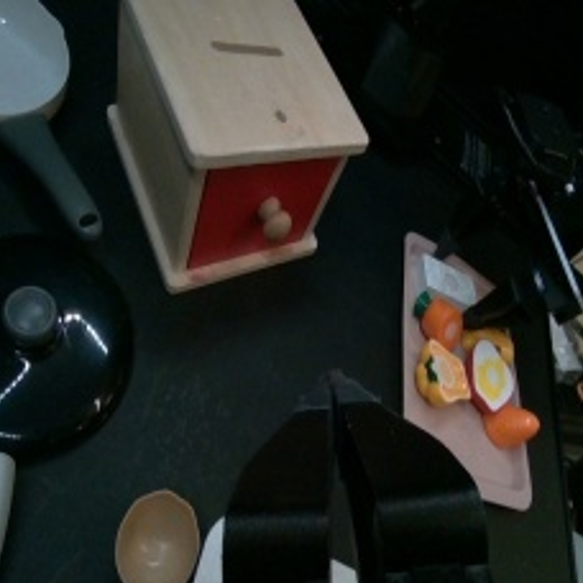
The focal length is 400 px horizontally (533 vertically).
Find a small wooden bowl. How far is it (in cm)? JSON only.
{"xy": [162, 543], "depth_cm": 21.9}
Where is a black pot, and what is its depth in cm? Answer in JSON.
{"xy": [47, 346], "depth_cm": 22.6}
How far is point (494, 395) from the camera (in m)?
0.38
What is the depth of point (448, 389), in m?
0.35
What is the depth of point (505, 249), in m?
0.54
